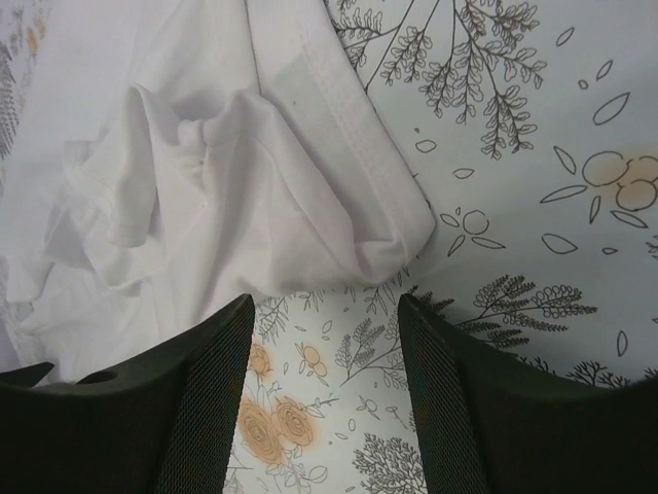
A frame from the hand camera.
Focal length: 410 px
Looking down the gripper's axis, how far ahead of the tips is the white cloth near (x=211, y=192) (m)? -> 0.046 m
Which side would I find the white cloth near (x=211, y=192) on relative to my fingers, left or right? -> left
